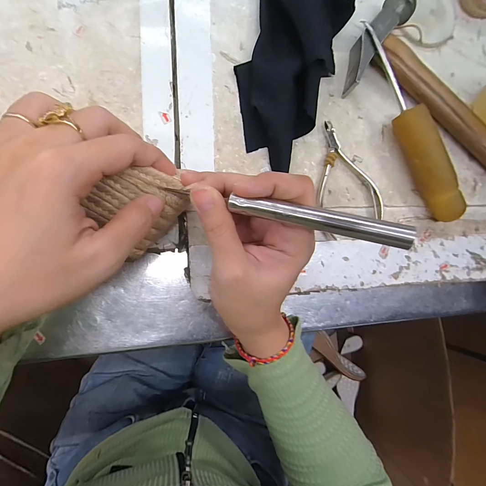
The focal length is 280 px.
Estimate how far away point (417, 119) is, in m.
0.23
